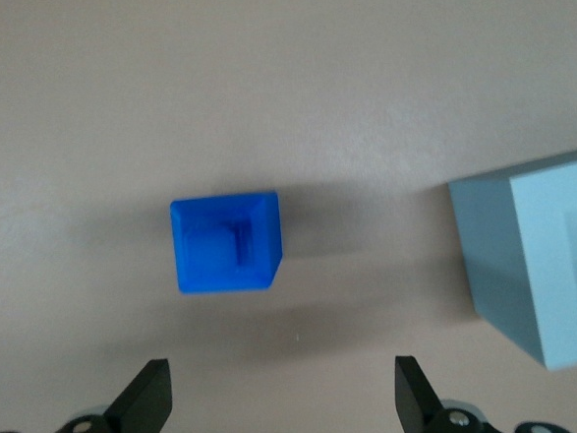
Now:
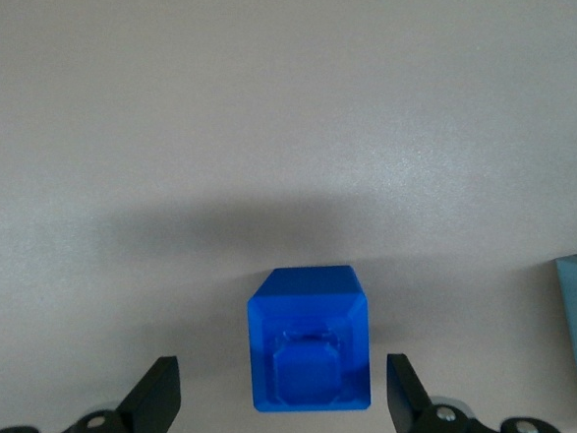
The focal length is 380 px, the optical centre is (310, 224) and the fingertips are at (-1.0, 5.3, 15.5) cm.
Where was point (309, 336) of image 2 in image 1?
[216, 225]
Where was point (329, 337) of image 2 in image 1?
[233, 227]
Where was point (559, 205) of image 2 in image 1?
[450, 135]
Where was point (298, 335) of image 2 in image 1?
[208, 226]
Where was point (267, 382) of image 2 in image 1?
[185, 261]
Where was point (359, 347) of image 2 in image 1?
[257, 234]
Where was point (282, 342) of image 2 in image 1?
[195, 230]
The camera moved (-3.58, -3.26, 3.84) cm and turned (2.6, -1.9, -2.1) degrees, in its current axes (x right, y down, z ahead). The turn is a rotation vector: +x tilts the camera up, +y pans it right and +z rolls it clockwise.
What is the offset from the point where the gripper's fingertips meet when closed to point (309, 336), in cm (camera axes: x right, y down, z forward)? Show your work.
In image 1: (216, 225)
Lens distortion: small
Corrected for the turn = (216, 225) rotated by (-2.6, 1.9, 2.1) degrees = (229, 239)
Parallax in y = 239 - 336 = -97 px
Pixels from centre = 239 - 224 = 15 px
Depth = (focal length · move down - pixels from centre · move ahead) / parallax = (380 · (-3.26) - 15 · 3.84) / (-97) = (-1238.8 - 57.6) / (-97) = -1296.4 / (-97) = 13.4 cm
Right of the camera = (x - centre x) · depth / focal length = (309 - 310) · 13.4 / 380 = 0.0 cm
Down from the camera = (y - centre y) · depth / focal length = (336 - 224) · 13.4 / 380 = 3.9 cm
Offset = (right, down, depth) - fingertips = (0.0, 3.9, 13.4) - (-1.0, 5.3, 15.5) = (1.0, -1.4, -2.1) cm
Would closing now pinch that exact spot? maybe
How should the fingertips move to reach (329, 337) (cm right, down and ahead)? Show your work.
In image 1: (233, 227)
Lens distortion: small
Corrected for the turn = (233, 227) rotated by (-2.6, 1.9, 2.1) degrees = (246, 242)
Parallax in y = 242 - 337 = -95 px
Pixels from centre = 242 - 224 = 18 px
Depth = (focal length · move down - pixels from centre · move ahead) / parallax = (380 · (-3.26) - 18 · 3.84) / (-95) = (-1238.8 - 69.12) / (-95) = -1307.92 / (-95) = 13.8 cm
Right of the camera = (x - centre x) · depth / focal length = (329 - 310) · 13.8 / 380 = 0.7 cm
Down from the camera = (y - centre y) · depth / focal length = (337 - 224) · 13.8 / 380 = 4.1 cm
Offset = (right, down, depth) - fingertips = (0.7, 4.1, 13.8) - (-1.0, 5.3, 15.5) = (1.7, -1.2, -1.7) cm
Would closing now pinch that exact spot? maybe
